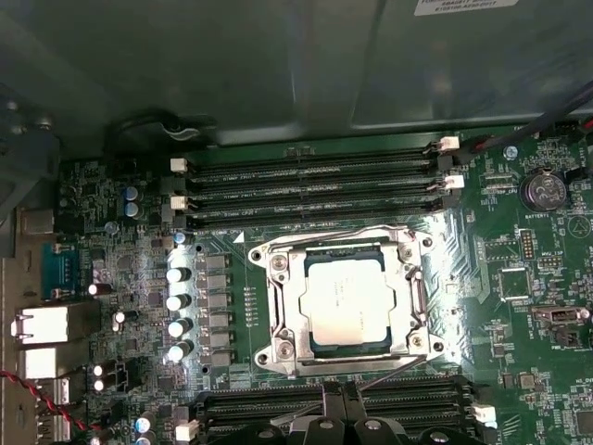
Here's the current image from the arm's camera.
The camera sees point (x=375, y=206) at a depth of 8 inches.
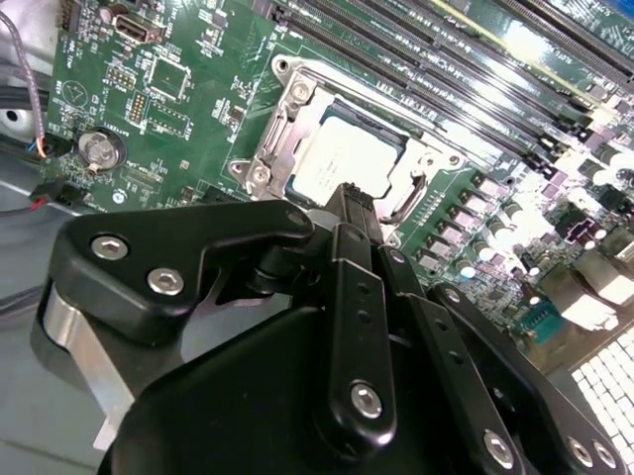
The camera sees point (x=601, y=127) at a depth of 7 inches.
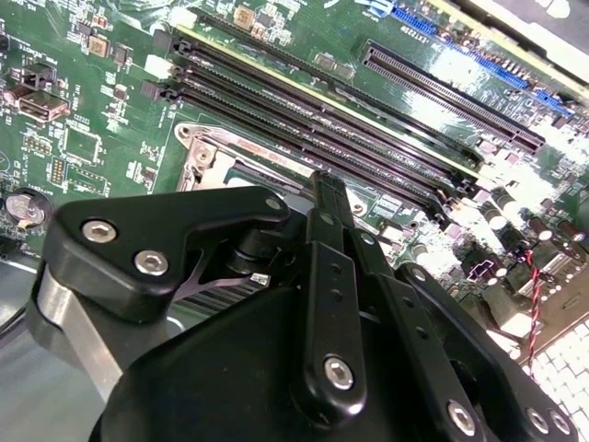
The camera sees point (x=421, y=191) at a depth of 7 inches.
